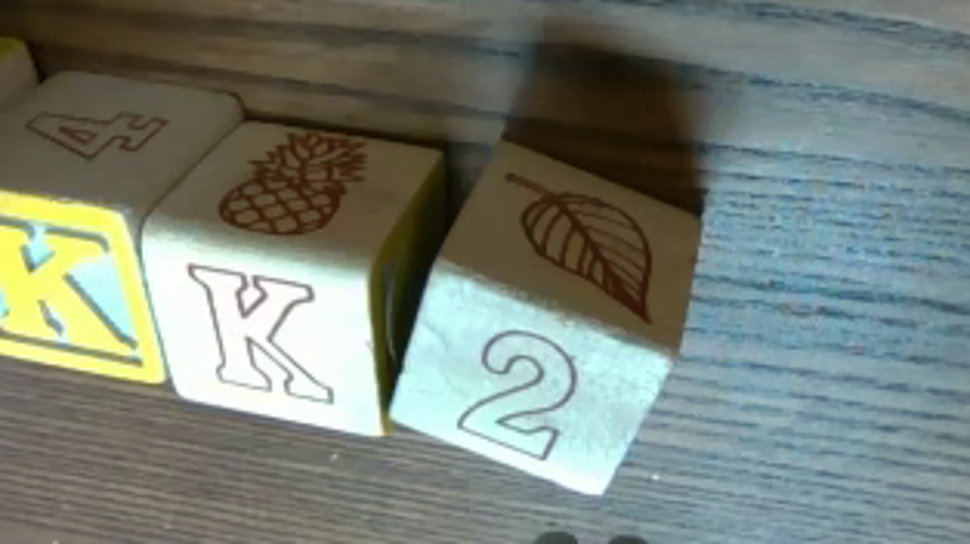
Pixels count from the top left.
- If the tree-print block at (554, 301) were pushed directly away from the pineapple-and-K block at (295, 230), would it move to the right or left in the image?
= right
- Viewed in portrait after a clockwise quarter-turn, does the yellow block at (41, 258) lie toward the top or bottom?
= top
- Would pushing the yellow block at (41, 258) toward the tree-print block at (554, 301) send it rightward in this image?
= yes
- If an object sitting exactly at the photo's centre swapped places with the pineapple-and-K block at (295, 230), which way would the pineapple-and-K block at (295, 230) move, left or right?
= right
